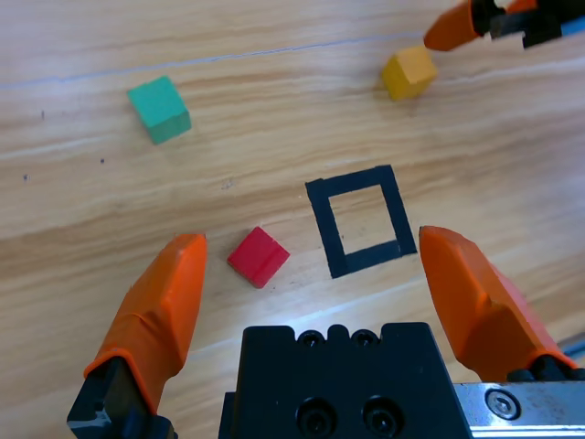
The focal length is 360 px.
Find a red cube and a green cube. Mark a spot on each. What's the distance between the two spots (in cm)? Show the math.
Red cube: at (259, 256), depth ≈ 31.6 cm
Green cube: at (159, 105), depth ≈ 32.1 cm
Offset in the image plane ≈ 16.2 cm
Depth offset = 32.1 - 31.6 = 0.5 cm
Distance = √(offset in the image plane² + depth offset²) = √(16.2² + 0.5²) = 16.2 cm
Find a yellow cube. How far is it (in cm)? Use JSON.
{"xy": [409, 73], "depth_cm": 38.1}
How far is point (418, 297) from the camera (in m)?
0.382
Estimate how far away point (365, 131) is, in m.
0.404
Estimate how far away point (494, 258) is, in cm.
40.8
